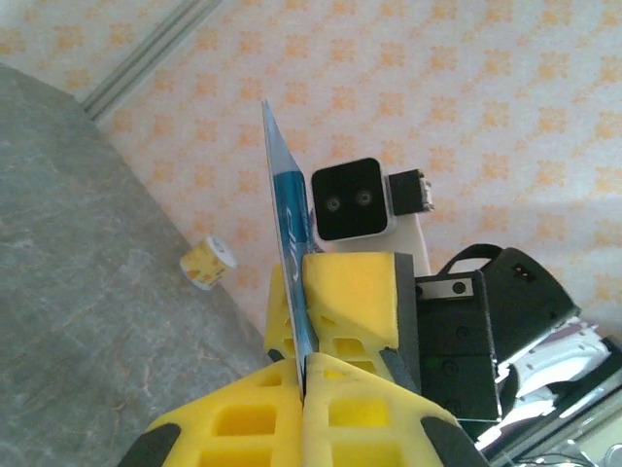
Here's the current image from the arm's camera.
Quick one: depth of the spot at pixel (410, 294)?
Roughly 14.4 centimeters.
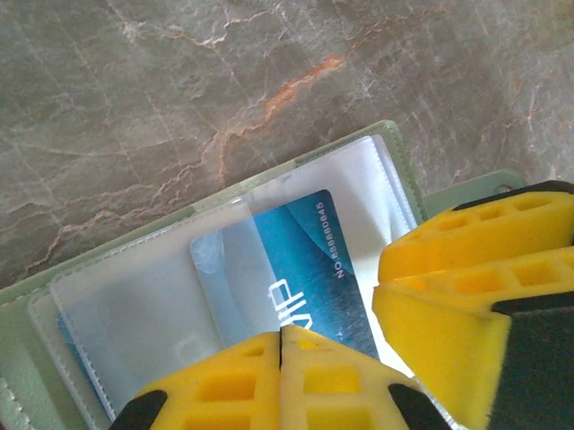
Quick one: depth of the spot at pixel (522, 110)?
Roughly 26.4 centimeters.
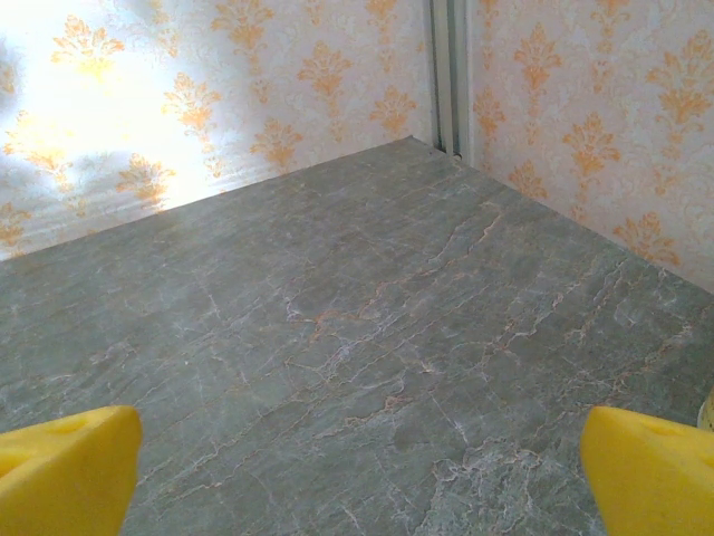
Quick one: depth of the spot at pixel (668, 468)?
Roughly 6.9 centimeters.
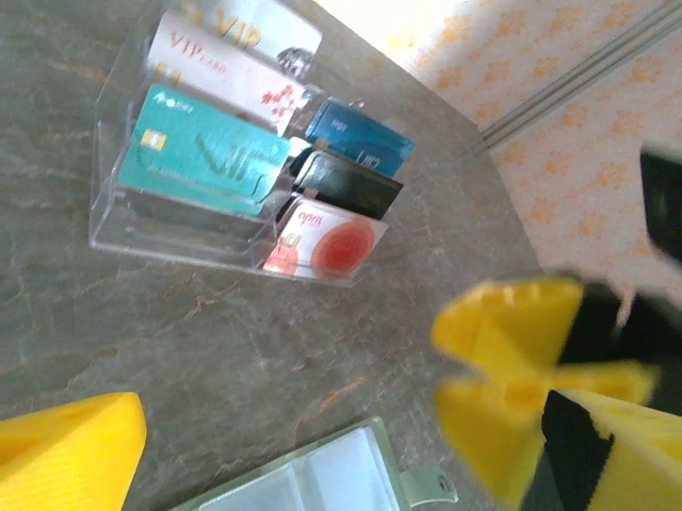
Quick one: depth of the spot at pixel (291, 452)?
Roughly 24.0 centimeters.
